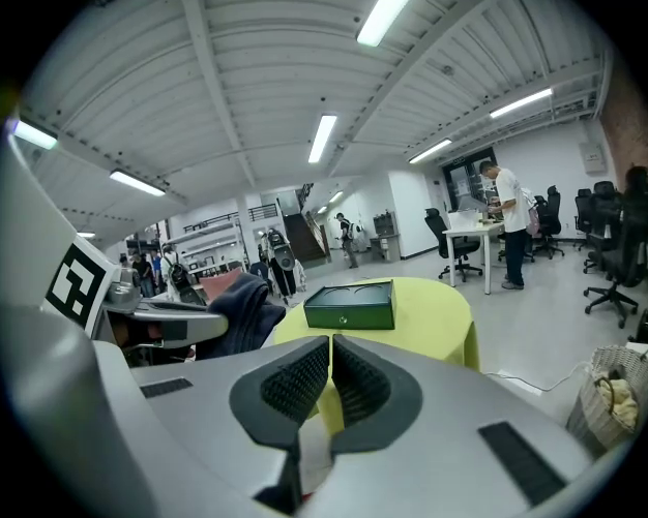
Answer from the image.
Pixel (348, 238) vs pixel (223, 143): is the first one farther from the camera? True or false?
True
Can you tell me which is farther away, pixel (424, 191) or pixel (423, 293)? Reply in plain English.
It would be pixel (424, 191).
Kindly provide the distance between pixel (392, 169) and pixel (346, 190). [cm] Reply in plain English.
Roughly 220 centimeters in a straight line.
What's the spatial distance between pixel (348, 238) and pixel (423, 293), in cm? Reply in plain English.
It's about 389 centimeters.
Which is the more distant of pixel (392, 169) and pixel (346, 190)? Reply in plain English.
Pixel (346, 190) is farther.
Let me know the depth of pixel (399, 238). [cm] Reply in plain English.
It's about 393 centimeters away.
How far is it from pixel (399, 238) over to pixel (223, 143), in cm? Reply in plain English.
Just about 438 centimeters.
